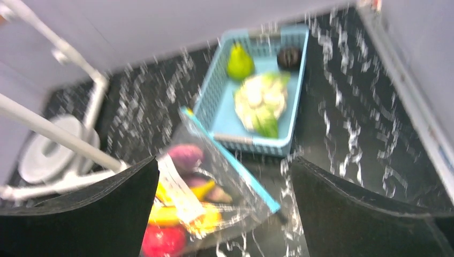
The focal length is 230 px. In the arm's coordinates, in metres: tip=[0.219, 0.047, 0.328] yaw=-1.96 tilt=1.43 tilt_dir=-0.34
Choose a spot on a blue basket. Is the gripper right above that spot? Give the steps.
Blue basket: pixel (214, 113)
Going straight down, the gripper lands at: (284, 230)
Gap right in the image ≈ -0.129 m
Gap up in the image ≈ 0.273 m
Image right, in the arm's axes = (cos(yaw), sin(yaw)) = (cos(-1.96), sin(-1.96)) = (-0.379, -0.925)
Image up, in the arm's axes = (-sin(yaw), cos(yaw)) = (0.925, -0.379)
Move = gap right · image right + gap up · image up = -0.129 · (-0.379, -0.925) + 0.273 · (0.925, -0.379) = (0.301, 0.016) m
New position = tip + move = (0.219, 0.047) + (0.301, 0.016) = (0.520, 0.063) m
Distance to move = √(0.301² + 0.016²) = 0.301 m
Lined up (within 0.02 m)? 0.301 ≥ 0.02, so no
